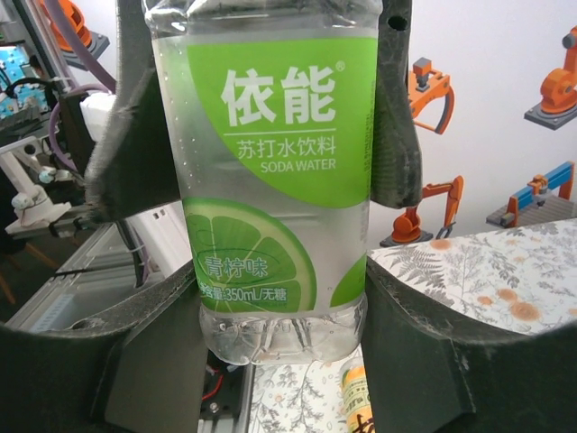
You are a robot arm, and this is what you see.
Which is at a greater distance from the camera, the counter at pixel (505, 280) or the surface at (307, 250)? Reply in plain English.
It would be the counter at pixel (505, 280).
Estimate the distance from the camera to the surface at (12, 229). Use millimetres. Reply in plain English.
About 1178 mm.
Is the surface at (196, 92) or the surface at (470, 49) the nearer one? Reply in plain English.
Closer: the surface at (196, 92)
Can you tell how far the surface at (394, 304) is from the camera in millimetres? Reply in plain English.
It's about 90 mm away.
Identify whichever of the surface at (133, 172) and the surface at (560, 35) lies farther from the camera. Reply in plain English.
The farther one is the surface at (560, 35).
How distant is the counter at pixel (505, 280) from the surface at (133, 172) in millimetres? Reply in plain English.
That's roughly 682 mm.
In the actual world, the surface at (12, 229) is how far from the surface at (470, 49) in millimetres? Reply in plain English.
Roughly 1415 mm in a straight line.
